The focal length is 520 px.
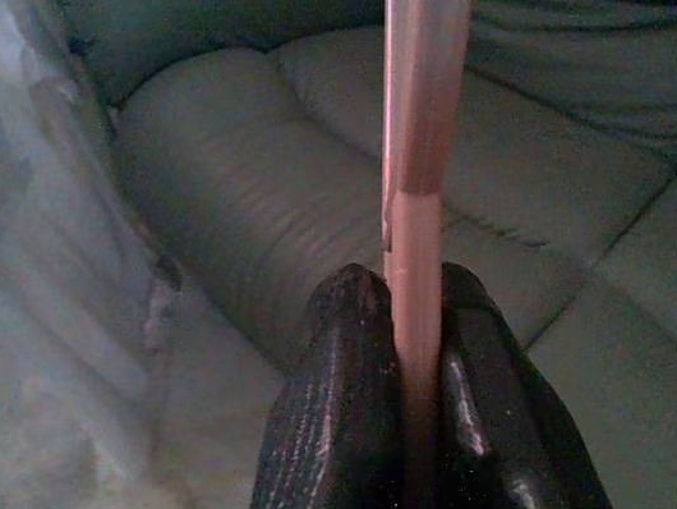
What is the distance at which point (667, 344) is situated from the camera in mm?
417

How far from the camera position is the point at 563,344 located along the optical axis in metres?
0.406

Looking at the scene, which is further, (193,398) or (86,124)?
(193,398)

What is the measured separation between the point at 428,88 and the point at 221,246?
48.3cm

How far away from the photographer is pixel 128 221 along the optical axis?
847 millimetres

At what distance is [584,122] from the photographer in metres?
0.630

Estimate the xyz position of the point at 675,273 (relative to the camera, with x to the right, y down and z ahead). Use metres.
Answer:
(0.314, 0.017, 0.469)

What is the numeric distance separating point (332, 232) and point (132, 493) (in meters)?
0.516

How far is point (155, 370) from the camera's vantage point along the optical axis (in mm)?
849

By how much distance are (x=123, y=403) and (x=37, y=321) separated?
0.713 feet

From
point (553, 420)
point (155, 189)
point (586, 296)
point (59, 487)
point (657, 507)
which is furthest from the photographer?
point (59, 487)

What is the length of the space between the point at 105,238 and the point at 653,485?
0.706 m

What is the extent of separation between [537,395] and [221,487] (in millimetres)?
770

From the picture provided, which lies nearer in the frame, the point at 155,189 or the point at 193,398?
the point at 155,189

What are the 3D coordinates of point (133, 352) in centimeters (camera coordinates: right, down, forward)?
(-30.4, 14.5, 78.0)

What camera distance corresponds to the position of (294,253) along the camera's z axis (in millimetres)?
472

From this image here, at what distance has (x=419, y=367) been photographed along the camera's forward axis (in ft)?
0.219

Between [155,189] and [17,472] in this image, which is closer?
[155,189]

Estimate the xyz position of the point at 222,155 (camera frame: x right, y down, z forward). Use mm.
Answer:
(-120, -103, 544)

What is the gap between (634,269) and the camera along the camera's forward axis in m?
0.471

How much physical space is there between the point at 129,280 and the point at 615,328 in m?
0.688

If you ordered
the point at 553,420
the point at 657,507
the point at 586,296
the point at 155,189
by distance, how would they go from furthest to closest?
the point at 155,189 → the point at 586,296 → the point at 657,507 → the point at 553,420

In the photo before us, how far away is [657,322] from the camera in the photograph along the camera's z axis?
1.413ft
